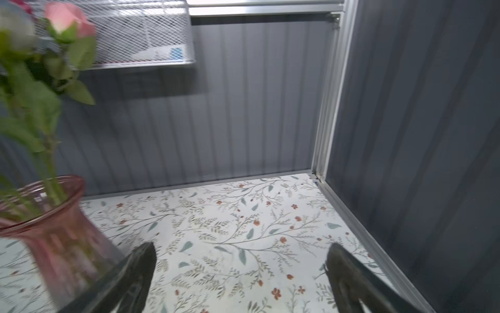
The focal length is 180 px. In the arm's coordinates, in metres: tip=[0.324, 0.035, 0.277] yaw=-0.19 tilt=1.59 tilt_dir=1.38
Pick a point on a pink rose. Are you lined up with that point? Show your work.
Pink rose: pixel (65, 19)
Where the gripper would land if lowered straight down: below the image
Offset right in the image: about -0.250 m
Offset up in the image: about 0.250 m
Image right, in the arm's axes = (cos(yaw), sin(yaw)) = (cos(-0.19), sin(-0.19)) = (0.982, -0.189)
Image up, in the arm's axes = (-sin(yaw), cos(yaw)) = (0.189, 0.982)
Move = offset right * image right + offset up * image up = -0.250 * (0.982, -0.189) + 0.250 * (0.189, 0.982) = (-0.198, 0.293) m
Target = tip + move = (0.324, 0.035) + (-0.198, 0.293) = (0.126, 0.328) m
Length of the move = sqrt((-0.198)^2 + 0.293^2) = 0.354 m
Lined up (within 0.02 m)? 0.354 >= 0.02, so no
